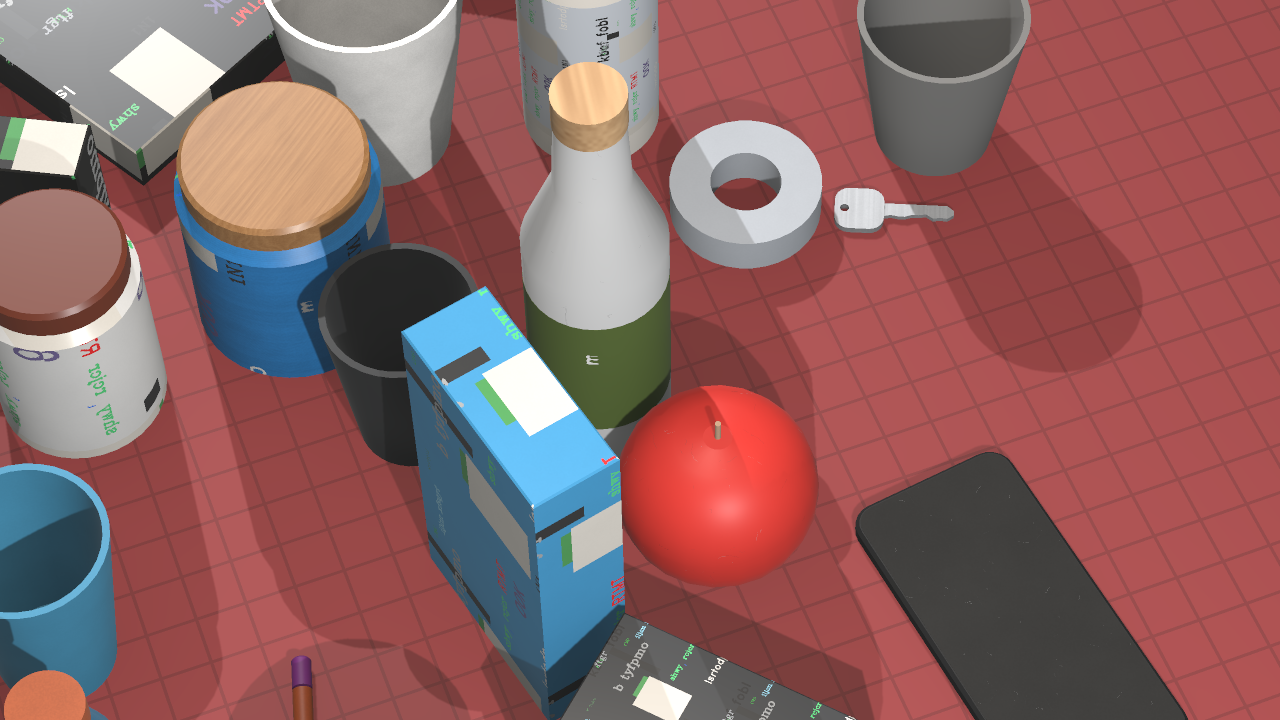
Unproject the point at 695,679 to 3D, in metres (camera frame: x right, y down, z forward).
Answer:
(0.022, 0.124, 1.300)

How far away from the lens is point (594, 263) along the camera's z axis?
131.1cm

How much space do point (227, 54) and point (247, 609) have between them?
0.913 ft

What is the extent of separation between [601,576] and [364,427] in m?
0.170

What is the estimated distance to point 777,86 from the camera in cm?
155.2

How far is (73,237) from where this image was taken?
1375 millimetres

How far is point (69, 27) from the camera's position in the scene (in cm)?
154.4

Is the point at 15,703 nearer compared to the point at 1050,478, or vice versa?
the point at 15,703

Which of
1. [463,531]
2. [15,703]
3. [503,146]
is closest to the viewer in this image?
[15,703]

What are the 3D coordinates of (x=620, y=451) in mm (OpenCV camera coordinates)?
(-8, 39, 1421)

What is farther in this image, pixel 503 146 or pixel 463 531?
pixel 503 146

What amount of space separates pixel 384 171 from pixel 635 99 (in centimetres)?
11.8

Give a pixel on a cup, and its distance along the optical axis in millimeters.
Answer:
(47, 567), 1383 millimeters

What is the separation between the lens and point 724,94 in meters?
1.550

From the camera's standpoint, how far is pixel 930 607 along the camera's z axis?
139.1 cm

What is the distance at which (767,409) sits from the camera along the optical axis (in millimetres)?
1372

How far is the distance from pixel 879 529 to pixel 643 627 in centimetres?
14.5

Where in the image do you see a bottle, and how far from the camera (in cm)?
(598,260), 131.1 cm

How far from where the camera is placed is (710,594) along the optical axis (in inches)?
55.32
